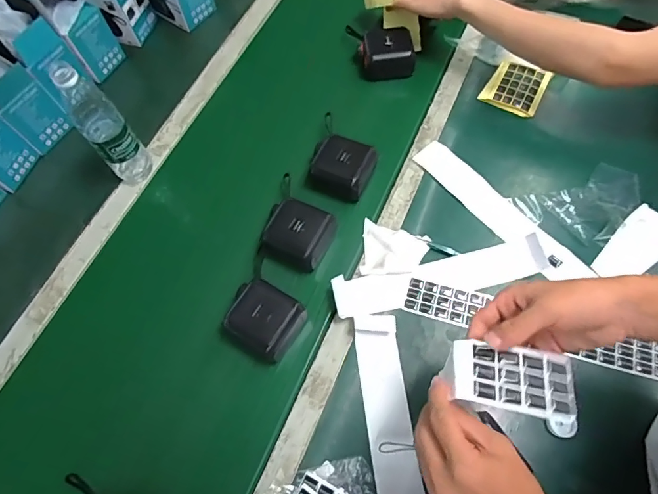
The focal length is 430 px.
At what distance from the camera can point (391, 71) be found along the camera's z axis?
2.639 feet

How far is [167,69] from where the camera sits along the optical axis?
3.054ft

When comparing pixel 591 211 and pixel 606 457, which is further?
pixel 591 211

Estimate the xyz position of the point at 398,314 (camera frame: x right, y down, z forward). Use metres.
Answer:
(0.101, 0.098, 0.618)

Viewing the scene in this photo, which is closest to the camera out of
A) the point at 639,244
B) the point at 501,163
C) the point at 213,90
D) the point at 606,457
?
the point at 606,457

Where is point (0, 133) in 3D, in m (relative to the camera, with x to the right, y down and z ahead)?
(-0.535, -0.184, 0.697)

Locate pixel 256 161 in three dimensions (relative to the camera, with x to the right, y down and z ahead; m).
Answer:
(-0.152, -0.180, 0.897)

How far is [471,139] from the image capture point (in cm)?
73.6

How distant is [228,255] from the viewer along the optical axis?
890 millimetres

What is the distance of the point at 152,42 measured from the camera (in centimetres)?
90.4

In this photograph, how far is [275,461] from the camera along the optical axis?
1.825 feet

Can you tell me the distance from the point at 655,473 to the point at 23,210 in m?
0.962

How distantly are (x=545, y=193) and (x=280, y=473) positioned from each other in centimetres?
57.0

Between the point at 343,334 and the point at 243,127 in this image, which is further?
the point at 243,127

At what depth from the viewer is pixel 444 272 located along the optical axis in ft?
2.101

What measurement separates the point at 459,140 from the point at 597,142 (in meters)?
0.235

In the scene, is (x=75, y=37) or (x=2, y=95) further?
(x=75, y=37)

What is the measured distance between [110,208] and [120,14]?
0.389 m

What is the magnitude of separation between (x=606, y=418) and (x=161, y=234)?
80.2cm

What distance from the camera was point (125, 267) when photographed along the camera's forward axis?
84.7 cm

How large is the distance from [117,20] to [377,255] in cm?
68.8

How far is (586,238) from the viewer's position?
2.091 ft

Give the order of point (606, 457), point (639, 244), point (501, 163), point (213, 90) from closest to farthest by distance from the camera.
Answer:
point (606, 457) < point (639, 244) < point (501, 163) < point (213, 90)
